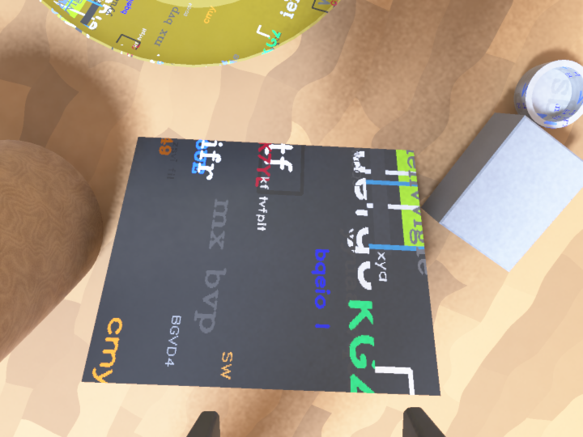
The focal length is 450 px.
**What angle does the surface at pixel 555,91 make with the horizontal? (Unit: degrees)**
0 degrees

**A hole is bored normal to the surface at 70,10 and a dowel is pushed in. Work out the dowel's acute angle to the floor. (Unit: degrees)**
51 degrees

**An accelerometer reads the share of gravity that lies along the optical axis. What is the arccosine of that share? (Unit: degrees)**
15 degrees

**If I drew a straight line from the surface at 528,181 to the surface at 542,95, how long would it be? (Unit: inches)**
2.0 inches

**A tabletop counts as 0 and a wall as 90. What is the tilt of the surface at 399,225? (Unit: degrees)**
42 degrees

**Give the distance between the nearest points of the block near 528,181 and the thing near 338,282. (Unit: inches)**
0.3 inches

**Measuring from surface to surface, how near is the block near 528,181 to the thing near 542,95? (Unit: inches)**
0.2 inches

